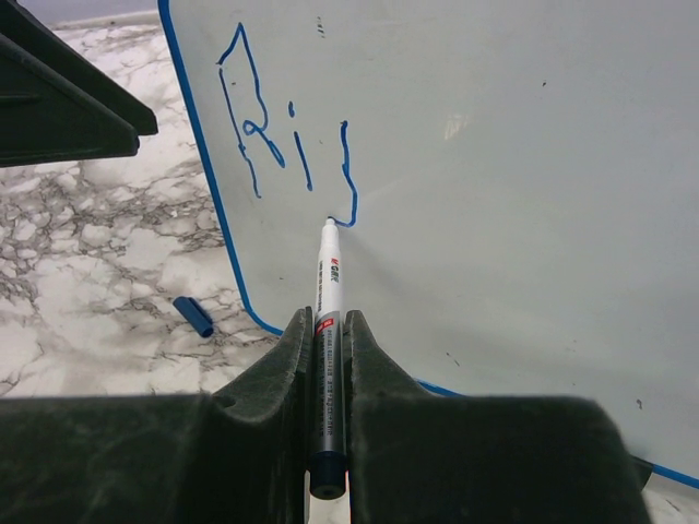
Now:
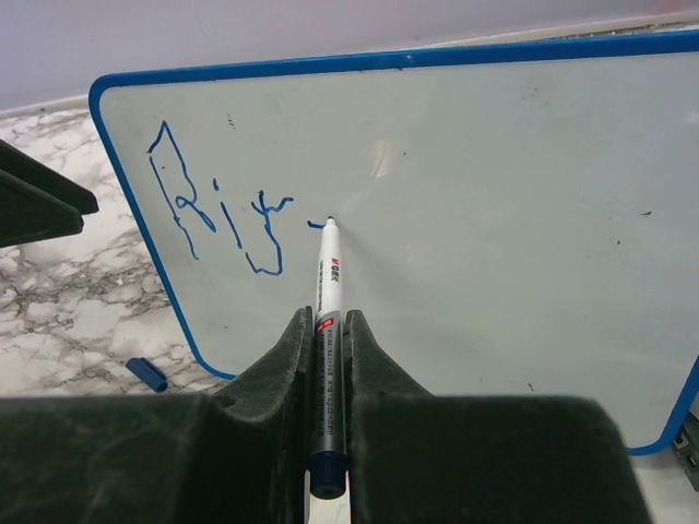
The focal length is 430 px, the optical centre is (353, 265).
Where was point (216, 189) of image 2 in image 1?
[291, 115]
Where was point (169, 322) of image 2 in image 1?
[221, 264]
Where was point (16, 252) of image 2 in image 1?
[76, 170]
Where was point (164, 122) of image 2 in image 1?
[240, 26]
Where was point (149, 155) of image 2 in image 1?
[219, 67]
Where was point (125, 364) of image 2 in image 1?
[172, 301]
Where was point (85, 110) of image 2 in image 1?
[155, 26]
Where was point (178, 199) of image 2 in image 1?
[246, 124]
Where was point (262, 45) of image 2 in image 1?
out of view
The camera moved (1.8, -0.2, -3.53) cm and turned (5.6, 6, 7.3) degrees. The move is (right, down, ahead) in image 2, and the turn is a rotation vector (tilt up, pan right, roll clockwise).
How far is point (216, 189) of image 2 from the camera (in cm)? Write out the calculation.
Match in image 1: (291, 115)
Lens distortion: small
Without the rotation = (291, 115) rotated by (-5.6, -6, -7.3) degrees = (231, 170)
Parallax in y = 170 - 189 = -19 px
Pixels from centre = 170 - 265 = -95 px
Depth = (focal length · move down - pixels from centre · move ahead) / parallax = (430 · (-0.2) - (-95) · (-3.53)) / (-19) = (-86 - 335.35) / (-19) = -421.35 / (-19) = 22.2 cm
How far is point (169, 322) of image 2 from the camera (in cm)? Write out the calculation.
Match in image 1: (221, 264)
Lens distortion: small
Without the rotation = (221, 264) rotated by (-5.6, -6, -7.3) degrees = (173, 327)
Parallax in y = 327 - 322 = 5 px, too small to triangulate
Depth by eye ≈ 37.6 cm
